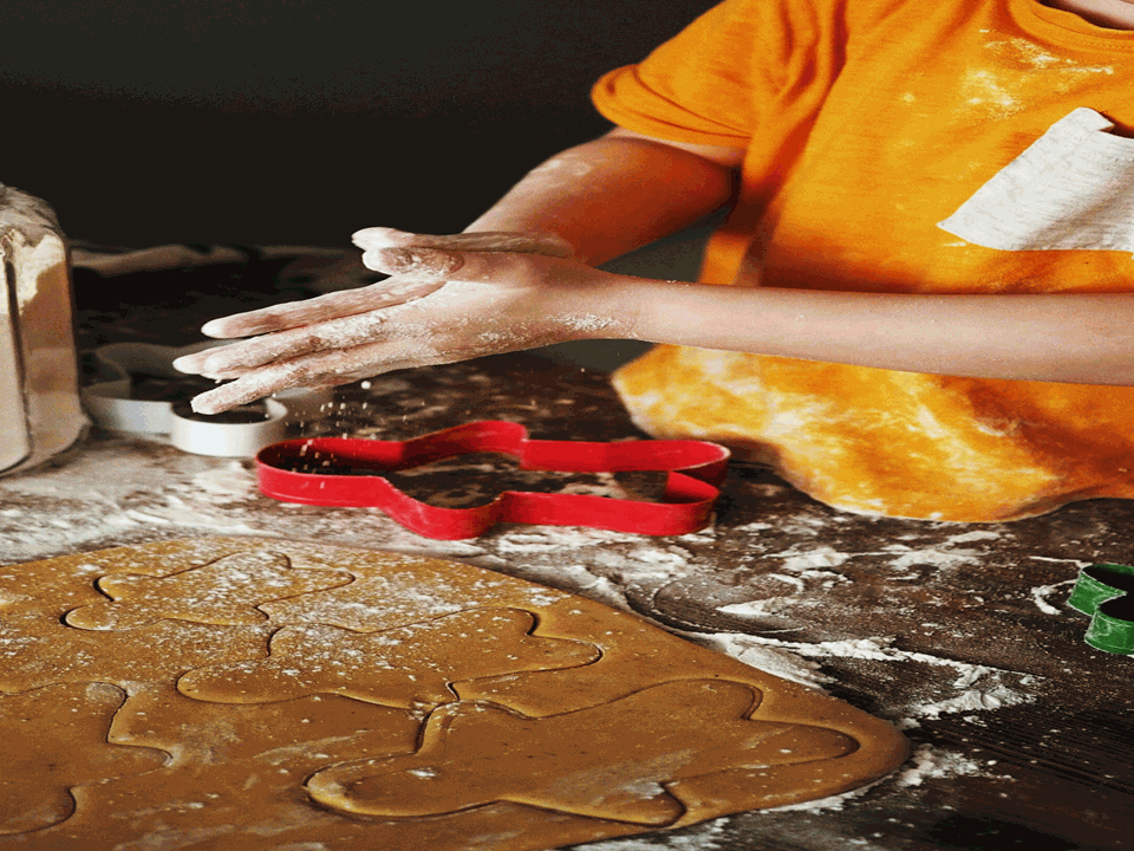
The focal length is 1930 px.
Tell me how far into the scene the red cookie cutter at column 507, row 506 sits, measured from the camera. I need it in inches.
roughly 20.5 in
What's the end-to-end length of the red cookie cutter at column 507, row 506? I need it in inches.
roughly 5.0 in
